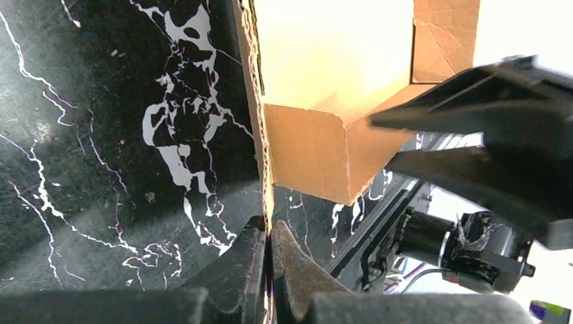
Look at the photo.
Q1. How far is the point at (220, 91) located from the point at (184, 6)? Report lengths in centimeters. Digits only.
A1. 4.7

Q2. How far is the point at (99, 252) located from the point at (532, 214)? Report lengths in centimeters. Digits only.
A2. 22.2

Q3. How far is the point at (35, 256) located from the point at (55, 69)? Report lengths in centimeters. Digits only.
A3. 7.6

